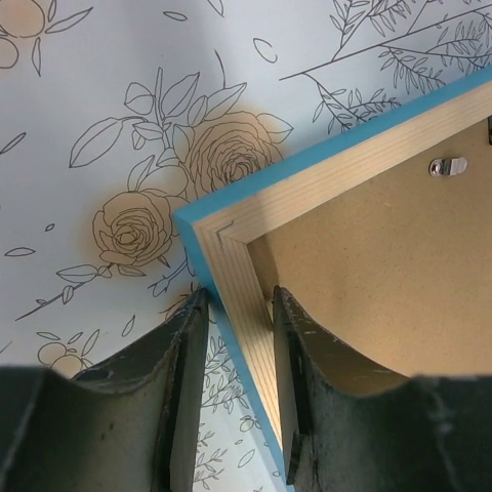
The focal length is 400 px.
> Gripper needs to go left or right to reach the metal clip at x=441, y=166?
right
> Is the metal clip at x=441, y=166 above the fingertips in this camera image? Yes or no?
yes
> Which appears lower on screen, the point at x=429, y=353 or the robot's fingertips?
the point at x=429, y=353
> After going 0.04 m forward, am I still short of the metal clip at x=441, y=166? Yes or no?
yes
